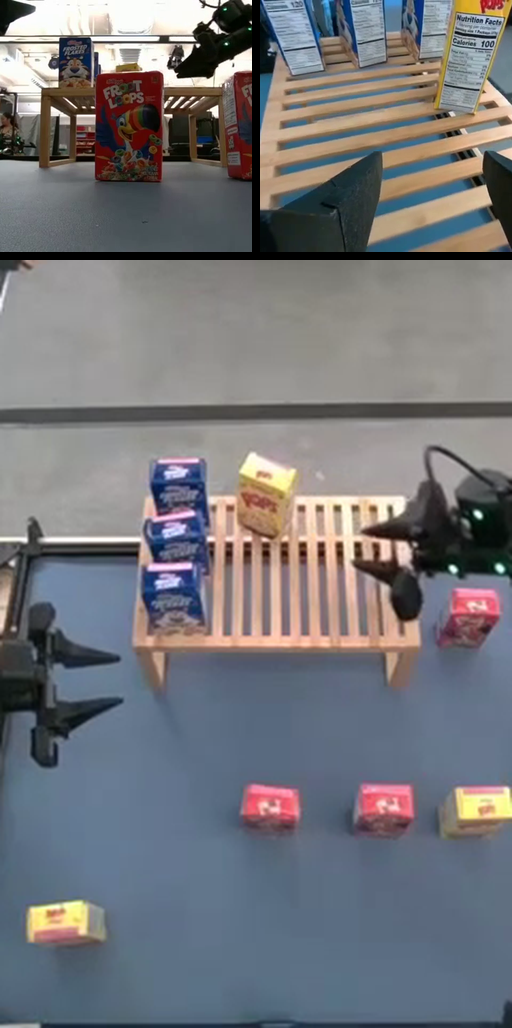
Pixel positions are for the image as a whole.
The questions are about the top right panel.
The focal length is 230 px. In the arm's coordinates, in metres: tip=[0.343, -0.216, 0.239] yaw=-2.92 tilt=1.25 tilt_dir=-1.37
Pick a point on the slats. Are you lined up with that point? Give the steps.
Slats: at (369, 136)
Going straight down, the gripper lands at: (425, 226)
Offset right in the picture ≈ -0.048 m
Offset up in the picture ≈ 0.077 m
Picture right, in the arm's axes = (cos(yaw), sin(yaw)) = (cos(-2.92), sin(-2.92)) = (-0.976, -0.220)
Picture up, in the arm's axes = (-sin(yaw), cos(yaw)) = (0.220, -0.976)
Move = offset right × picture right + offset up × picture up = -0.048 × (-0.976, -0.220) + 0.077 × (0.220, -0.976) = (0.064, -0.065) m
Goal = tip + move = (0.343, -0.216) + (0.064, -0.065) = (0.407, -0.281) m
Distance to move = √(0.064² + (-0.065)²) = 0.091 m
Lined up (within 0.02 m)? 0.091 ≥ 0.02, so no
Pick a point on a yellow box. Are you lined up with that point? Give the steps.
Yellow box: at (471, 56)
Going straight down, the gripper lands at: (425, 226)
Offset right in the picture ≈ 0.033 m
Offset up in the picture ≈ 0.104 m
Picture right, in the arm's axes = (cos(yaw), sin(yaw)) = (cos(-2.92), sin(-2.92)) = (-0.976, -0.220)
Picture up, in the arm's axes = (-sin(yaw), cos(yaw)) = (0.220, -0.976)
Move = offset right × picture right + offset up × picture up = 0.033 × (-0.976, -0.220) + 0.104 × (0.220, -0.976) = (-0.009, -0.109) m
Goal = tip + move = (0.343, -0.216) + (-0.009, -0.109) = (0.334, -0.325) m
Distance to move = √((-0.009)² + (-0.109)²) = 0.109 m
Lined up (within 0.02 m)? 0.109 ≥ 0.02, so no
